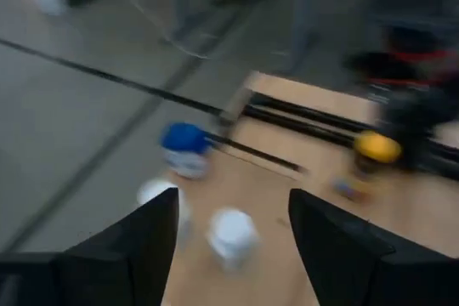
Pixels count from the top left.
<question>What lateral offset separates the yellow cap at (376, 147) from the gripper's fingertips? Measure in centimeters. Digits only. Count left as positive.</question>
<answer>-26.4</answer>
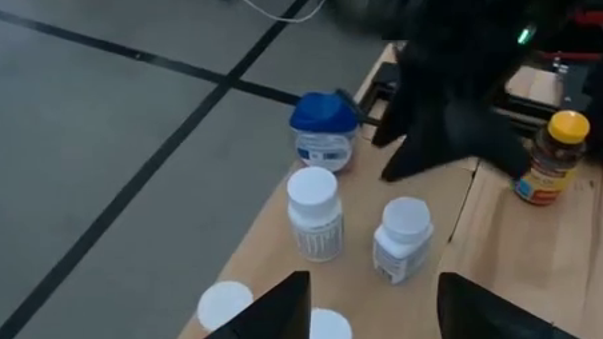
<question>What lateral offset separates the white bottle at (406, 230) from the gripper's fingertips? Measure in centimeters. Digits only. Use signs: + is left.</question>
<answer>-4.1</answer>
